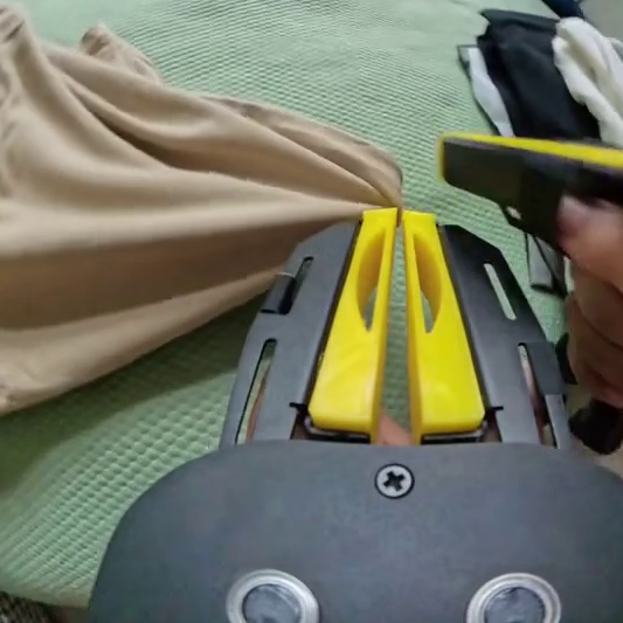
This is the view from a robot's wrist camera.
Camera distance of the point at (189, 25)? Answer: 216 mm.
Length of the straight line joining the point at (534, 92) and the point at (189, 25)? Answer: 313 mm.
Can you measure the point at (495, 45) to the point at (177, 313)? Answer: 342 mm.
